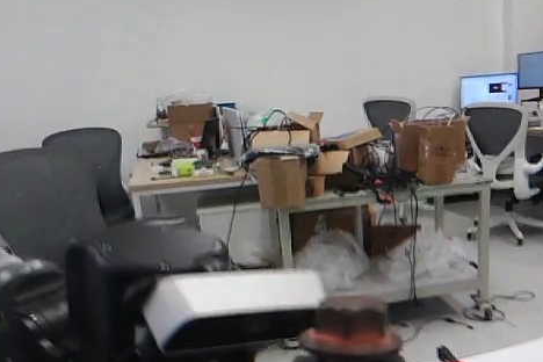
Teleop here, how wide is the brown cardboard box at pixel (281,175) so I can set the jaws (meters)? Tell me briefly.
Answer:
Somewhere near 0.182m.
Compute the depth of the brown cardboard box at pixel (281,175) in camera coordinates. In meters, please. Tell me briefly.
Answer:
2.111m, roughly.
